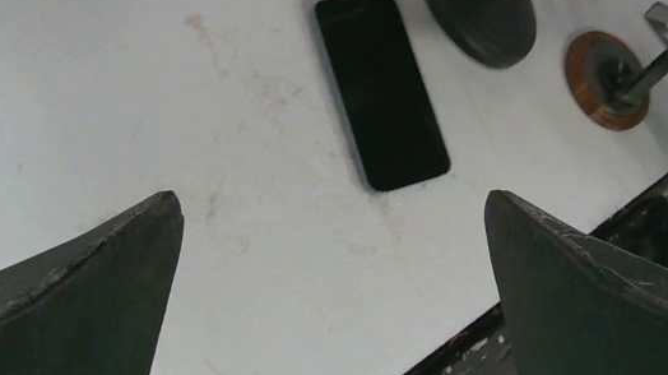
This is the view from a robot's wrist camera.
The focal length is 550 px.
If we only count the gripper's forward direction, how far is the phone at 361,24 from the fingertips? 23.7 centimetres
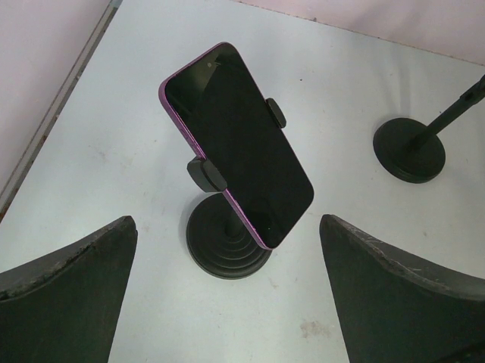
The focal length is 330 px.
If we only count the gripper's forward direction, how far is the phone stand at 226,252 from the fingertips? 10.5 centimetres
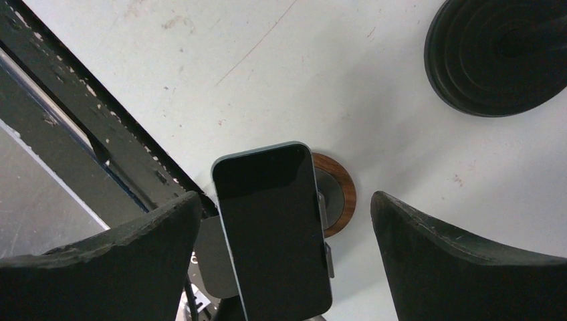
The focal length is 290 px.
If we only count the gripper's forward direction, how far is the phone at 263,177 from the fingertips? 3.6 centimetres
